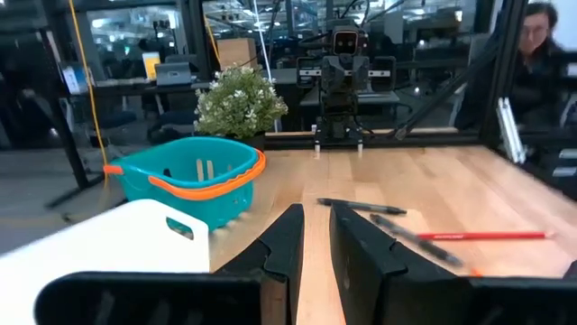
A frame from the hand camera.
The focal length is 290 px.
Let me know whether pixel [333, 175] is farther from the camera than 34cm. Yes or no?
Yes.
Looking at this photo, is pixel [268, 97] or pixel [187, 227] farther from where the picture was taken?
pixel [268, 97]
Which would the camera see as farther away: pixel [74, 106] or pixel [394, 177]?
pixel [74, 106]
